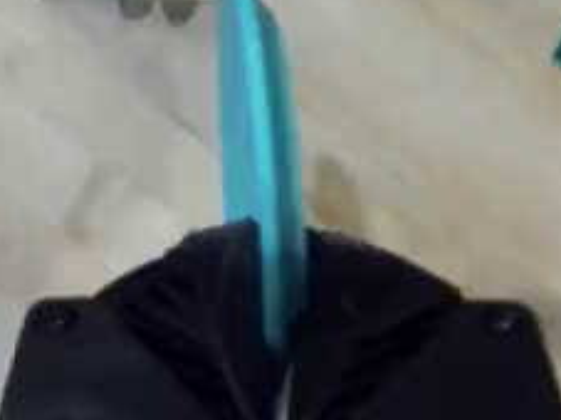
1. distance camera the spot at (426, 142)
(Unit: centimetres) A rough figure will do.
52 centimetres
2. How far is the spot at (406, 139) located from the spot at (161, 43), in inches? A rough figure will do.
6 inches
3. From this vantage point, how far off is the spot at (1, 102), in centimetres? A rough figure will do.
52 centimetres
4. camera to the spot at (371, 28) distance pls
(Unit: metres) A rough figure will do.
0.53 metres
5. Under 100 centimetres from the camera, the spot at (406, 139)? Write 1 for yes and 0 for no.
1
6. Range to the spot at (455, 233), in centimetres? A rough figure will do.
52 centimetres
